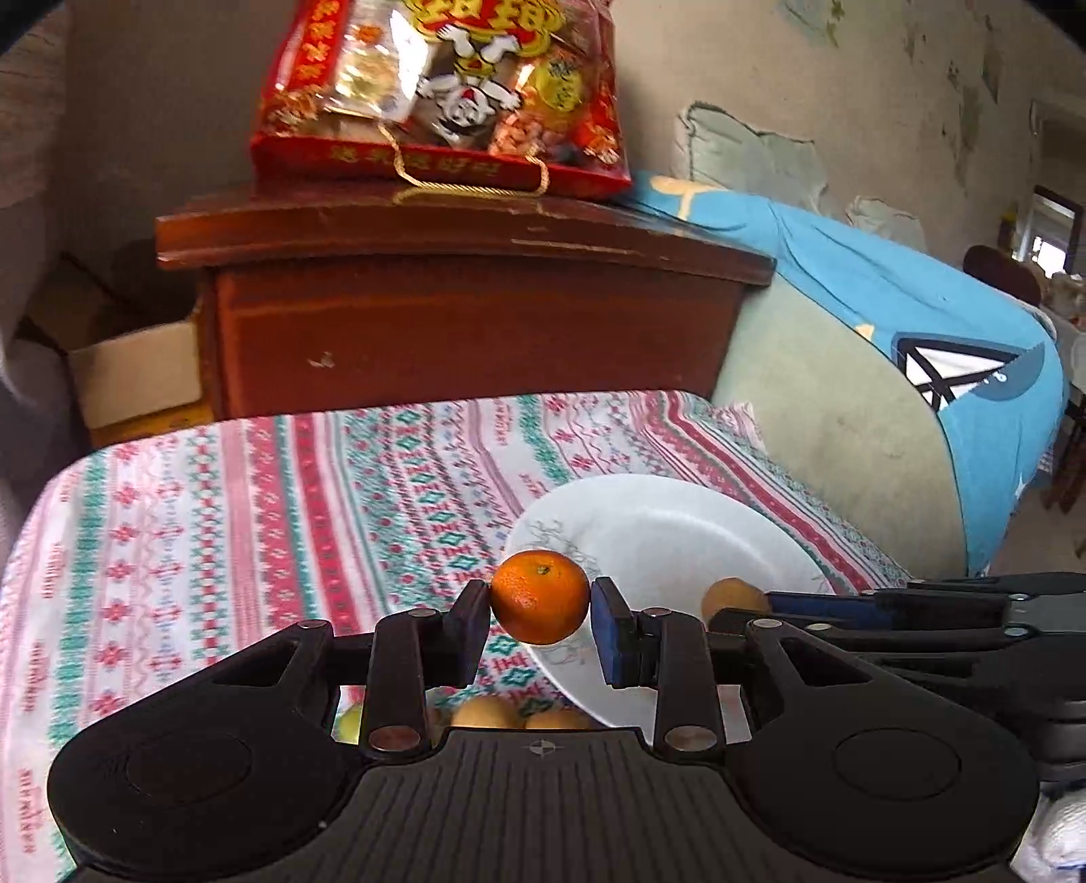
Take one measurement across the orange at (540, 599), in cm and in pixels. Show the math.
Physical size ≈ 3.0 cm
Opposite edges: (540, 550), (540, 644)
Size in the image = 644 − 550 = 94 px
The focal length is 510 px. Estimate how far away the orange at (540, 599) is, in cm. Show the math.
Distance from the camera = focal length × physical size ÷ size in the image = 510 × 3.0 ÷ 94 = 16.3 cm
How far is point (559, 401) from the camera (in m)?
0.39
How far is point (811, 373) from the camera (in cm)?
41.2
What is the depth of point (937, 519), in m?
0.32
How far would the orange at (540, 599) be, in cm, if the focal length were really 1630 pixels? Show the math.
Distance from the camera = focal length × physical size ÷ size in the image = 1630 × 3.0 ÷ 94 = 52.0 cm
